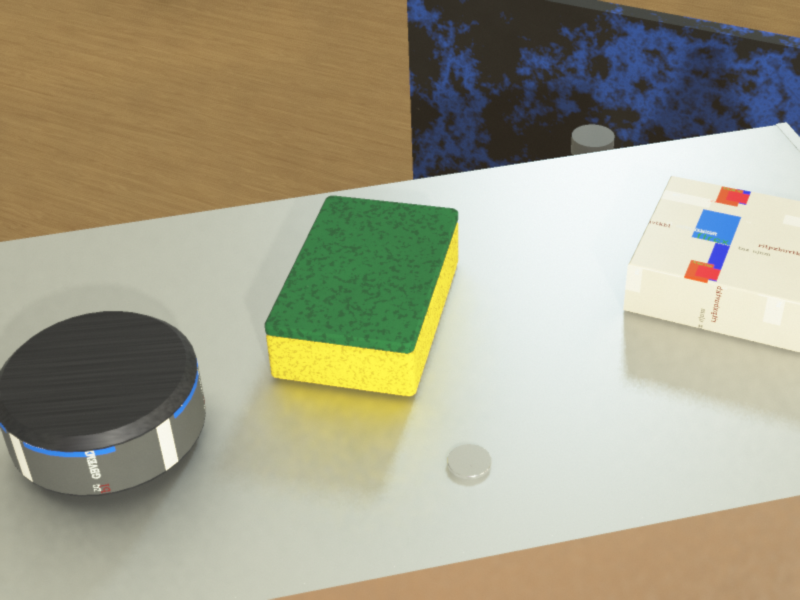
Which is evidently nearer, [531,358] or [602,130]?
[531,358]

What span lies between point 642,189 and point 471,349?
159 mm

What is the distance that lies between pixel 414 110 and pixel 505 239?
74.4 cm

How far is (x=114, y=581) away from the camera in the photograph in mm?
470

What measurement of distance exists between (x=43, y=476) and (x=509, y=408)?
0.198 meters

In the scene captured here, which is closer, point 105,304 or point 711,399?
point 711,399

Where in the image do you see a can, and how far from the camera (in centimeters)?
(101, 403), 49.6 centimeters

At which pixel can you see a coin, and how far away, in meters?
[469, 461], 0.509 meters

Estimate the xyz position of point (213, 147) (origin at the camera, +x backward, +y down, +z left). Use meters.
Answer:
(-2.747, -0.342, 0.419)

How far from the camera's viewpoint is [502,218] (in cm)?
64.5

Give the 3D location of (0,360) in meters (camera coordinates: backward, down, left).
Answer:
(-0.572, 0.028, 0.187)

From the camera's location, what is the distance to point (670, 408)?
1.745ft

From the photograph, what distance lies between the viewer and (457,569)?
47.4cm

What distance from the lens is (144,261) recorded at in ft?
2.058

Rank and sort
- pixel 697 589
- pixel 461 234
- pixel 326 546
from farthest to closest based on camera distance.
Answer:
pixel 461 234 → pixel 697 589 → pixel 326 546

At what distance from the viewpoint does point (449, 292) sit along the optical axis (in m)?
0.599

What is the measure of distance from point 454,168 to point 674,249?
0.814 meters

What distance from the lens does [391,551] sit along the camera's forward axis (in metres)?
0.477

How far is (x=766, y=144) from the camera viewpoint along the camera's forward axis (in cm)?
69.1
